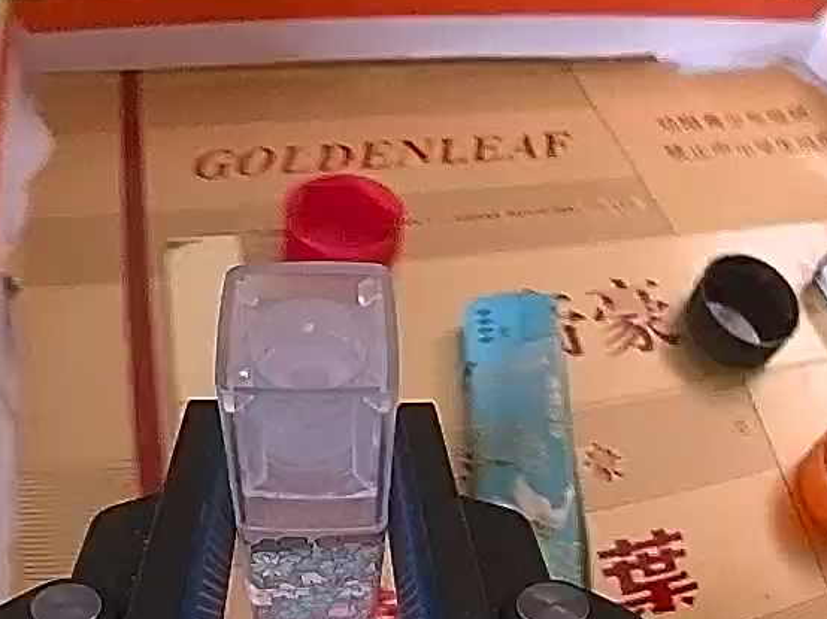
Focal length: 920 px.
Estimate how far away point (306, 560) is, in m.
0.117
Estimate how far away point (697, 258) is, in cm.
24.6
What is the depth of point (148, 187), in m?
0.251
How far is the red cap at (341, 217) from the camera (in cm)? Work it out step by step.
Physical size ≈ 3.1 cm
Opposite edges: (282, 215), (403, 220)
Size in the image = √((403 − 282)² + (220 − 215)²) = 121 px
Depth = focal length × physical size / size in the image = 920 × 3.1 / 121 = 23.6 cm
